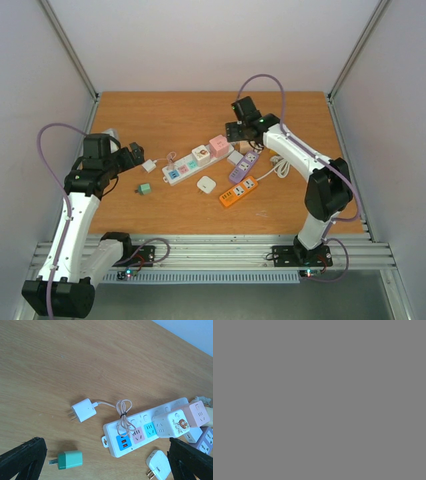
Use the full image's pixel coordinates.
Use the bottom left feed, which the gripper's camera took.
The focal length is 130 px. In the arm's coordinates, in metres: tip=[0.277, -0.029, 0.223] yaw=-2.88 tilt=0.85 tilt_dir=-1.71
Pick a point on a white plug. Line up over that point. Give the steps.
White plug: pixel (83, 411)
Going straight down, the gripper lands at: (67, 441)
Gap right in the image ≈ 0.026 m
Gap up in the image ≈ 0.066 m
Image right, in the arm's axes = (cos(yaw), sin(yaw)) = (cos(-2.88), sin(-2.88)) = (-0.966, -0.259)
Image up, in the arm's axes = (-sin(yaw), cos(yaw)) = (0.259, -0.966)
Move = gap right * image right + gap up * image up = 0.026 * (-0.966, -0.259) + 0.066 * (0.259, -0.966) = (-0.008, -0.070) m
Target = tip + move = (0.277, -0.029) + (-0.008, -0.070) = (0.269, -0.099) m
Distance to move = sqrt((-0.008)^2 + (-0.070)^2) = 0.070 m
Lined up to begin with (within 0.02 m)? 0.070 >= 0.02, so no
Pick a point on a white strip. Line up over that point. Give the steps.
White strip: pixel (146, 426)
Going straight down, the gripper lands at: (67, 441)
Gap right in the image ≈ 0.191 m
Gap up in the image ≈ 0.039 m
Image right, in the arm's axes = (cos(yaw), sin(yaw)) = (cos(-2.88), sin(-2.88)) = (-0.966, -0.259)
Image up, in the arm's axes = (-sin(yaw), cos(yaw)) = (0.259, -0.966)
Move = gap right * image right + gap up * image up = 0.191 * (-0.966, -0.259) + 0.039 * (0.259, -0.966) = (-0.174, -0.087) m
Target = tip + move = (0.277, -0.029) + (-0.174, -0.087) = (0.103, -0.116) m
Distance to move = sqrt((-0.174)^2 + (-0.087)^2) = 0.195 m
Lined up to begin with (within 0.02 m)? 0.195 >= 0.02, so no
